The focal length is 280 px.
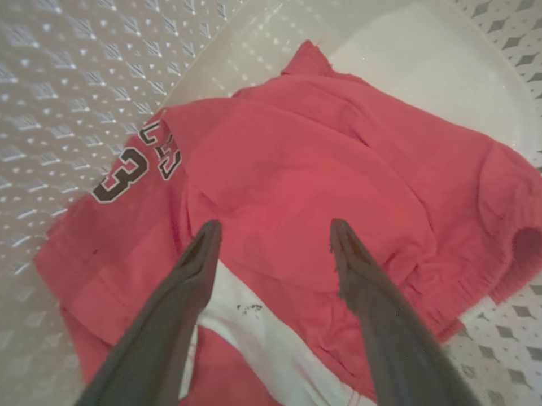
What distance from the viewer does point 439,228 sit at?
146mm

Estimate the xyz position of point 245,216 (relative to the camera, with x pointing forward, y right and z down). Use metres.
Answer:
(0.153, -0.014, 0.007)

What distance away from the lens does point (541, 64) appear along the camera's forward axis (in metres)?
0.115

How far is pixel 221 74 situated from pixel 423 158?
0.118m

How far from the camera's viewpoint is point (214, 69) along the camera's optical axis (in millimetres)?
145

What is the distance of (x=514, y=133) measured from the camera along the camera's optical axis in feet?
0.482

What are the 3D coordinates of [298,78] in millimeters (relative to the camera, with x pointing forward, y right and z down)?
(149, 15, -68)

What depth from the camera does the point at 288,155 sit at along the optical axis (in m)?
0.148

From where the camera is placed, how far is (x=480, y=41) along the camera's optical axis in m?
0.128

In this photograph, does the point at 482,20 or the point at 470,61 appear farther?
the point at 470,61

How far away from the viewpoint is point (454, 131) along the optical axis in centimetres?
14.2

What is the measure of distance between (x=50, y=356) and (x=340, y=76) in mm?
200

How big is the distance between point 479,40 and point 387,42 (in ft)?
0.153

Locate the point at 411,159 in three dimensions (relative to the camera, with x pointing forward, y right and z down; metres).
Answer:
(0.147, 0.076, -0.024)

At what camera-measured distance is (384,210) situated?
0.145 meters

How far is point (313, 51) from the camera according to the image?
153 mm

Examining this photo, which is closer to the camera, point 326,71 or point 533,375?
point 533,375

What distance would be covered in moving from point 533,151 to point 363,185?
3.88 inches

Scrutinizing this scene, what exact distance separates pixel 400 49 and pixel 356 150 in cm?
6.8

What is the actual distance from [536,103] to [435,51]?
5.8 cm
